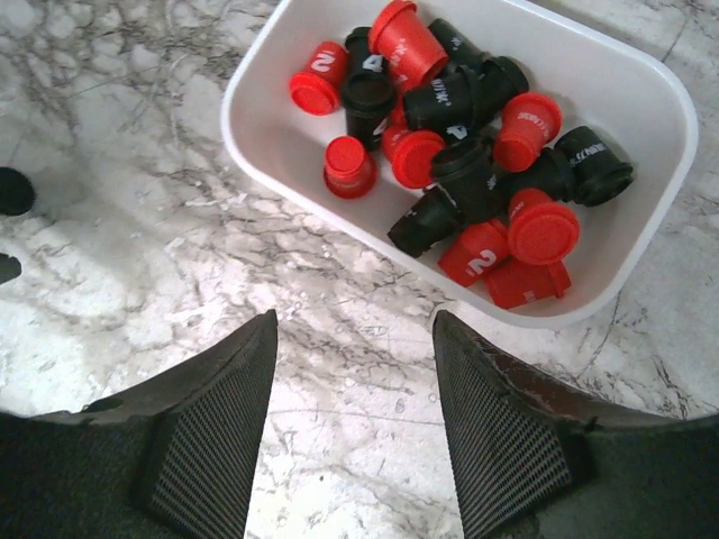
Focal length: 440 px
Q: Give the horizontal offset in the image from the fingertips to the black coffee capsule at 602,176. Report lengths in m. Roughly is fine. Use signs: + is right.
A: 0.14
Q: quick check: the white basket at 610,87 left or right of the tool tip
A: right
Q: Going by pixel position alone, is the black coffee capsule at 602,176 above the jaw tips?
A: yes
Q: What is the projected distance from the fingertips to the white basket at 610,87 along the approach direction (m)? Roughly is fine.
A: 0.16
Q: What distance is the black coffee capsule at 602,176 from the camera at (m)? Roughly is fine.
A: 0.25
